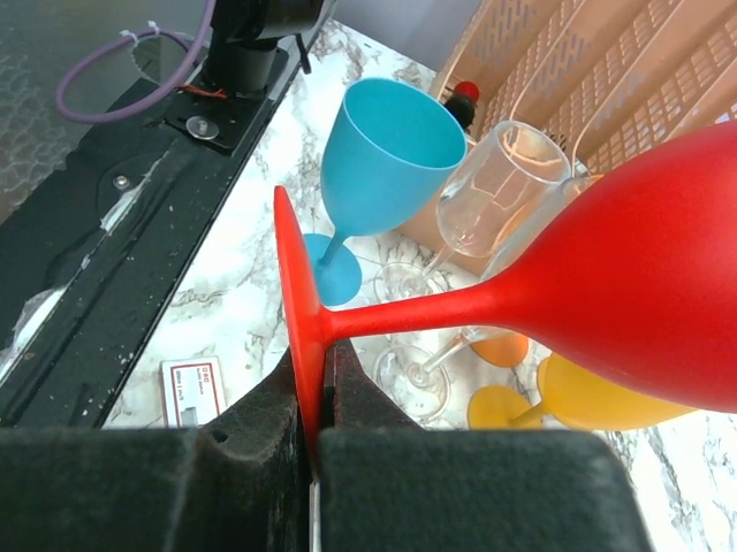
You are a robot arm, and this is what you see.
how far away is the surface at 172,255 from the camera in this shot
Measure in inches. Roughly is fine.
15
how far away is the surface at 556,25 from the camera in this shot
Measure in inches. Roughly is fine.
22
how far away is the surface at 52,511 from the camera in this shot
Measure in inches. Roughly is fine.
1
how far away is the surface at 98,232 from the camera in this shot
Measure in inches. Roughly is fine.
14
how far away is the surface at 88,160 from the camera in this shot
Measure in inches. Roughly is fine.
16
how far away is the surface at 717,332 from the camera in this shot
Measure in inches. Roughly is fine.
4
